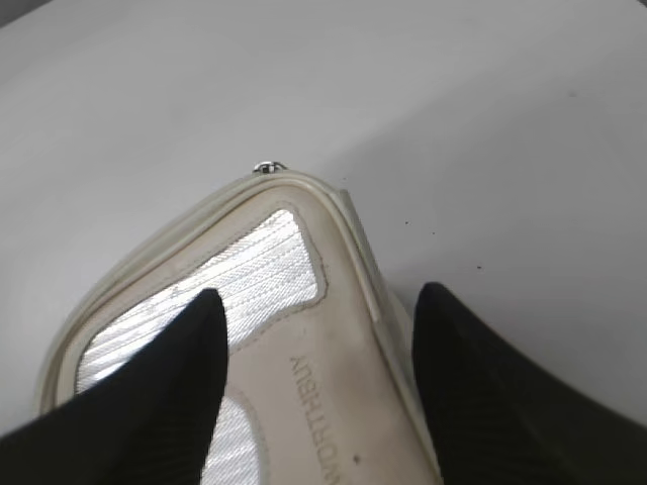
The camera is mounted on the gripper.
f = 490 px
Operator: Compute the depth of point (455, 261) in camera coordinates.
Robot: approx. 313mm
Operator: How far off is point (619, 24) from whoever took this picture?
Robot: approx. 356mm
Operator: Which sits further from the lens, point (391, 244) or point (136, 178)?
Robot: point (136, 178)
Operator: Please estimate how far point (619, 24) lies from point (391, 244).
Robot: approx. 228mm
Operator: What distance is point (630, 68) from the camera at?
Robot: approx. 337mm
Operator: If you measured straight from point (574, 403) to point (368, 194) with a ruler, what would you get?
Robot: approx. 287mm
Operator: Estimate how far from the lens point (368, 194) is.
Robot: approx. 355mm
